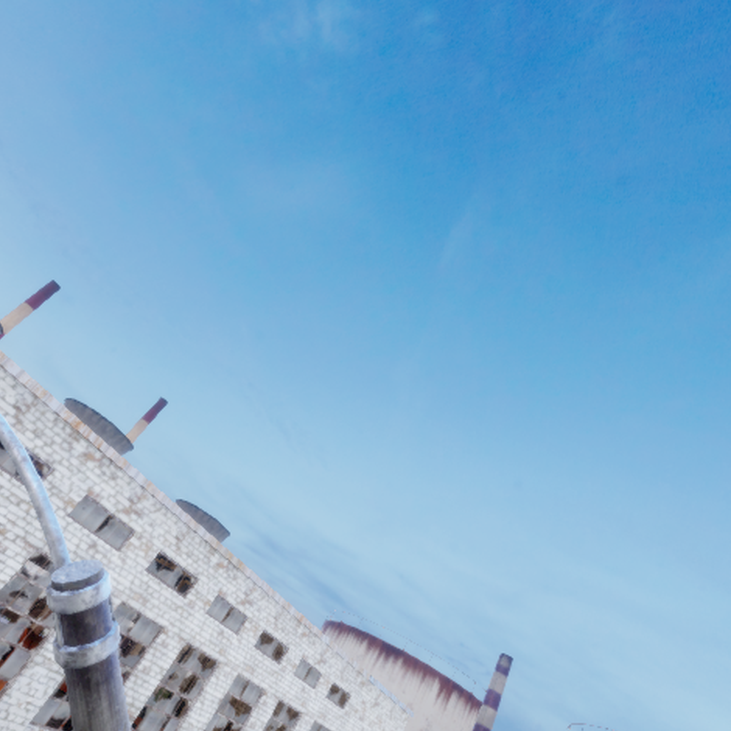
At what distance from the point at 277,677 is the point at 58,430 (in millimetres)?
19565

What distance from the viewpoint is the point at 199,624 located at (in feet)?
76.6

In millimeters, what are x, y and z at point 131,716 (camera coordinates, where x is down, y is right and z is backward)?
(15857, -10536, -20517)

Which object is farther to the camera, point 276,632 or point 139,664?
point 276,632

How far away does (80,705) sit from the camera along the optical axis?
88.0 inches

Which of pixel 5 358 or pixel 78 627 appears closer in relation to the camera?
pixel 78 627

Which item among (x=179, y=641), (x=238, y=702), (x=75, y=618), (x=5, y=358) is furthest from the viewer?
(x=238, y=702)

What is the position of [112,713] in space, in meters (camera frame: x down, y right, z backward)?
(1.76, -1.28, -2.30)

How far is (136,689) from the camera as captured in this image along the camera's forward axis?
20.7 meters

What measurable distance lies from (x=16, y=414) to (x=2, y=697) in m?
10.5

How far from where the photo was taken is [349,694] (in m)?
33.2

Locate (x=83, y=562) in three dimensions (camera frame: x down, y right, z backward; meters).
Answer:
(1.01, -1.43, -2.39)

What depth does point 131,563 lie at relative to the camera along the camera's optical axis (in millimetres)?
20634

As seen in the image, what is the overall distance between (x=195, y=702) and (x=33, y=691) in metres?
8.40

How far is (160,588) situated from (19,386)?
1080 centimetres

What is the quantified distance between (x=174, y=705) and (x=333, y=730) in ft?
50.8

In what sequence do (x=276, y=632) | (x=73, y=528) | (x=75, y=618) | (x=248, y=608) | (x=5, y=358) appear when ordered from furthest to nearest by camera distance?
(x=276, y=632) → (x=248, y=608) → (x=73, y=528) → (x=5, y=358) → (x=75, y=618)

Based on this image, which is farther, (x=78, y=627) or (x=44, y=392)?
(x=44, y=392)

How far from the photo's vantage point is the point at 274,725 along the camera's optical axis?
34430mm

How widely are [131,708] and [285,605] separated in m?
9.26

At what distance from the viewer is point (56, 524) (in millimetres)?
2430

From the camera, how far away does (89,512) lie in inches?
1442

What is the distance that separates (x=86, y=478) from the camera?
1924 cm
